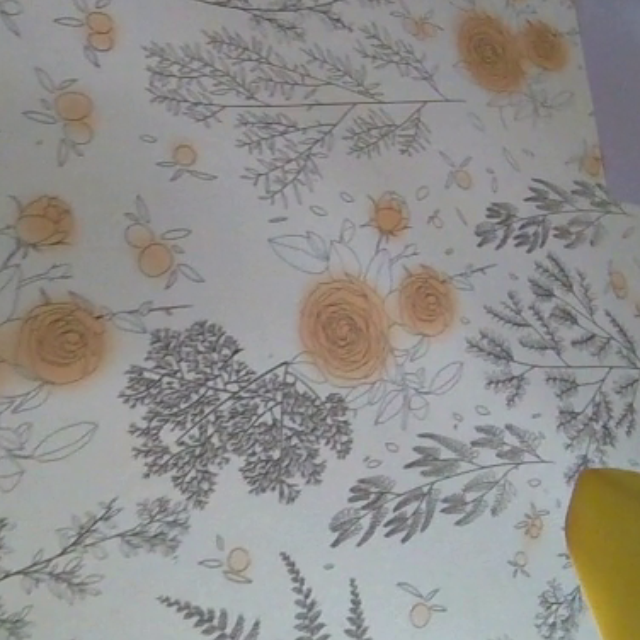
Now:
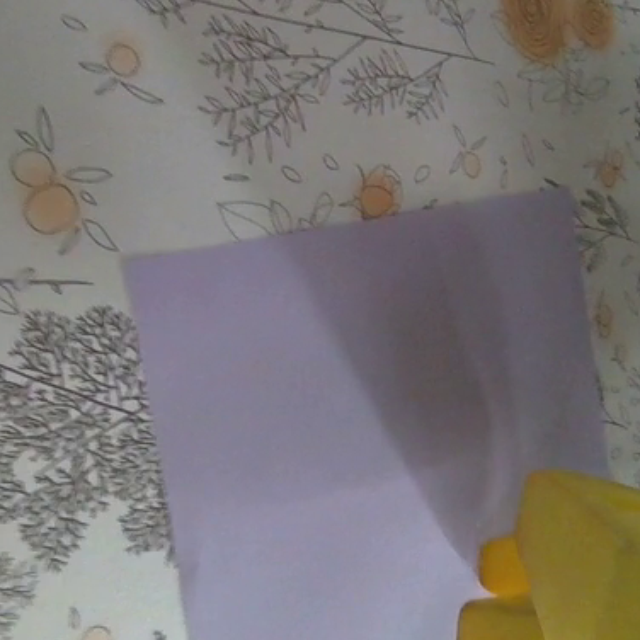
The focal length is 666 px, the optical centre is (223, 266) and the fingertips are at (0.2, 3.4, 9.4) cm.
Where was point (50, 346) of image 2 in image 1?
[170, 351]
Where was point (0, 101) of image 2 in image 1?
[112, 196]
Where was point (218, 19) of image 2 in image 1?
[243, 115]
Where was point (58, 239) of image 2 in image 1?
[163, 279]
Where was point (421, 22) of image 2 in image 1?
[396, 84]
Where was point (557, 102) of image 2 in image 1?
[528, 118]
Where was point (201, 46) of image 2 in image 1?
[235, 135]
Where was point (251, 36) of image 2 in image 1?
[269, 121]
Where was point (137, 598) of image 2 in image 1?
[262, 527]
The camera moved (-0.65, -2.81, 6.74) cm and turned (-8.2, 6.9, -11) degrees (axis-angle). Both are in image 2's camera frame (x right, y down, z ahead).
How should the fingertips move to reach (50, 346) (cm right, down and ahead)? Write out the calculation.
Same point in image 1: (170, 351)
Lens distortion: small
Without the rotation = (170, 351) rotated by (8.2, -6.9, 11) degrees = (83, 237)
Parallax in y = 237 − 346 = -109 px
Pixels from centre = 237 − 266 = -29 px
Depth = (focal length × move down − pixels from centre × move ahead) ÷ parallax = (666 × (-2.81) − (-29) × 6.74) ÷ (-109) = (-1871.46 − (-195.46)) ÷ (-109) = -1676 ÷ (-109) = 15.4 cm
Right of the camera = (x − centre x) × depth ÷ focal length = (50 − 223) × 15.4 ÷ 666 = -4.0 cm
Down from the camera = (y − centre y) × depth ÷ focal length = (346 − 266) × 15.4 ÷ 666 = 1.8 cm
From the fingertips = (right, down, depth) − fingertips = (-4.0, 1.8, 15.4) − (0.2, 3.4, 9.4) = (-4.2, -1.6, 6.0) cm
Between the fingers? no
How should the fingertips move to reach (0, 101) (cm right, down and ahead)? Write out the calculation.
Same point in image 1: (112, 196)
Lens distortion: small
Without the rotation = (112, 196) rotated by (8.2, -6.9, 11) degrees = (49, 65)
Parallax in x = 49 − 0 = 49 px
Pixels from centre = 49 − 223 = -174 px
Depth = (focal length × move right − pixels from centre × move ahead) ÷ parallax = (666 × (-0.65) − (-174) × 6.74) ÷ 49 = (-432.9 − (-1172.76)) ÷ 49 = 739.86 ÷ 49 = 15.1 cm
Right of the camera = (x − centre x) × depth ÷ focal length = (0 − 223) × 15.1 ÷ 666 = -5.1 cm
Down from the camera = (y − centre y) × depth ÷ focal length = (101 − 266) × 15.1 ÷ 666 = -3.7 cm
From the fingertips = (right, down, depth) − fingertips = (-5.1, -3.7, 15.1) − (0.2, 3.4, 9.4) = (-5.3, -7.1, 5.7) cm
Between the fingers? no
